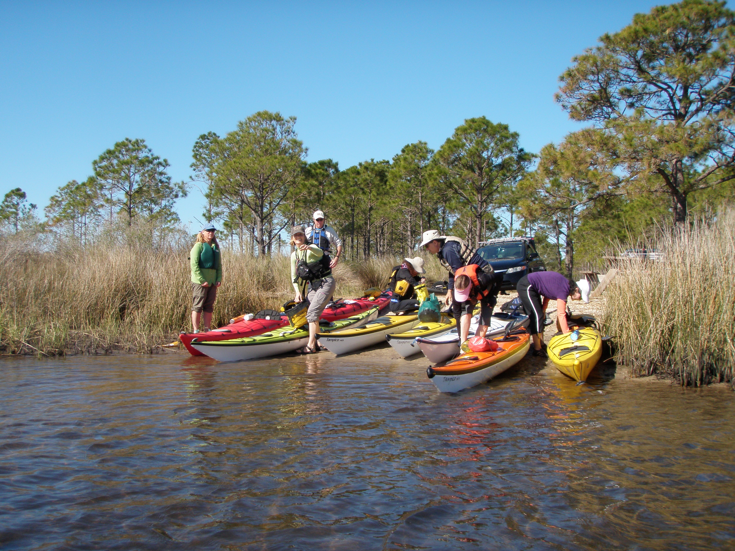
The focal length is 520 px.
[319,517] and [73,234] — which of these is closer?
[319,517]

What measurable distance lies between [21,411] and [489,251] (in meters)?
12.8

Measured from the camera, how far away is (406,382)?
23.6ft

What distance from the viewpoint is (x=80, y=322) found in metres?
9.93

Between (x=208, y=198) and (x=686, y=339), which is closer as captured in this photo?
(x=686, y=339)

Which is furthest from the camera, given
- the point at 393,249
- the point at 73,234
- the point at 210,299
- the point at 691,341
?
the point at 393,249

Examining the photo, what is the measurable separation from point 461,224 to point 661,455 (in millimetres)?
30123

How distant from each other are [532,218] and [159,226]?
12.0 m

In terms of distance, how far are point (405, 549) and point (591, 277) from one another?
14.6 metres

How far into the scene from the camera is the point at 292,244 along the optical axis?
10438 millimetres

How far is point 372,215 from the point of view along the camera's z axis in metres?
36.1

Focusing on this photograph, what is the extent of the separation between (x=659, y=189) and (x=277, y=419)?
47.2 feet

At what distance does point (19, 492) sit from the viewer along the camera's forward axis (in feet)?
12.1

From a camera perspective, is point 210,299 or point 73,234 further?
point 73,234

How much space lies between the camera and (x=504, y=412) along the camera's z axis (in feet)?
18.6

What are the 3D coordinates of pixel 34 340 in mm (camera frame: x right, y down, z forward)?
(-5795, 1131, 9125)

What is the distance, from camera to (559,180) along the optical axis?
18.0 m

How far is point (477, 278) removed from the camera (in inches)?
289

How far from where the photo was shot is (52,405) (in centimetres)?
578

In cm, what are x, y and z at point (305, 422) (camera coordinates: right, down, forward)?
(-62, 149, 529)

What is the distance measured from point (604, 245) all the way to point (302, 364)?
23863mm

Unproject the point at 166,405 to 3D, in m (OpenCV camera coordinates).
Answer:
(-2.28, 1.47, 5.93)

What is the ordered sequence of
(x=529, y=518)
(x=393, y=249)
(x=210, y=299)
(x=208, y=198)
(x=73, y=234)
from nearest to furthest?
1. (x=529, y=518)
2. (x=210, y=299)
3. (x=73, y=234)
4. (x=208, y=198)
5. (x=393, y=249)
